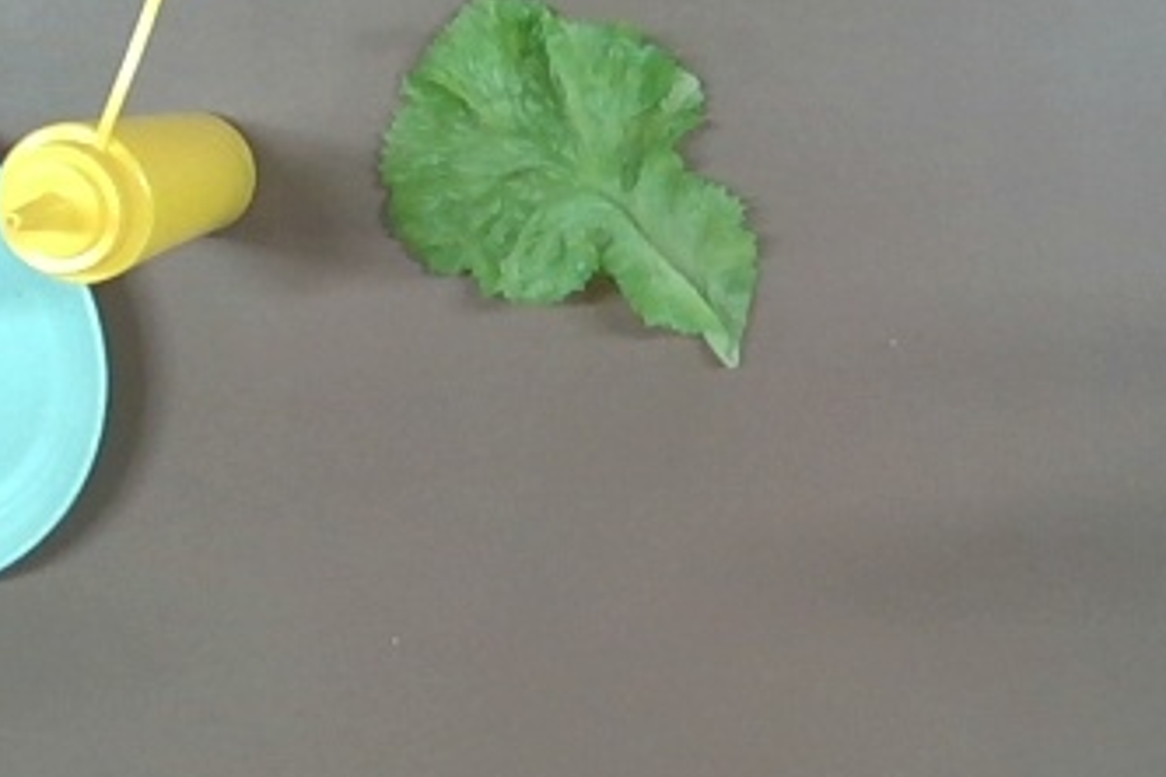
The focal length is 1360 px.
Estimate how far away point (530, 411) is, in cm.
56.0
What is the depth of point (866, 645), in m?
0.580
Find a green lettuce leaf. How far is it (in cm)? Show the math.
Location: (533, 173)
Edges: (396, 112), (745, 216)
Size in pixels = sqrt((745 - 396)**2 + (216 - 112)**2) = 364 px
Physical size ~ 14.2 cm
Distance = focal length * physical size / size in pixels = 1360 * 14.2 / 364 = 53.1 cm
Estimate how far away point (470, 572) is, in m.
0.576
